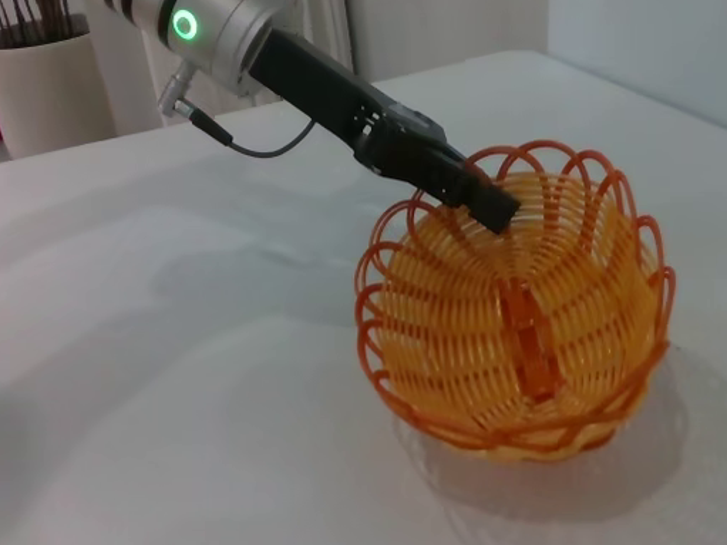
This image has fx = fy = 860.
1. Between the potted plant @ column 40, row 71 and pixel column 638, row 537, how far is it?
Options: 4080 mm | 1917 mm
1917 mm
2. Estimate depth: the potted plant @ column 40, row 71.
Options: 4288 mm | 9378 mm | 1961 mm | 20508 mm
1961 mm
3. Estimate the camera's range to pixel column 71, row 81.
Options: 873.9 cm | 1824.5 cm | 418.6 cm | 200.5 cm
200.5 cm
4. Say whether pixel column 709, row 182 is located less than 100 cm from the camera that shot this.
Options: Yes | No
Yes
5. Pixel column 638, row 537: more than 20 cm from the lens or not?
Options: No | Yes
Yes
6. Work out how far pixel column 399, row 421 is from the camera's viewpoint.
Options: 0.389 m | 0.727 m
0.389 m
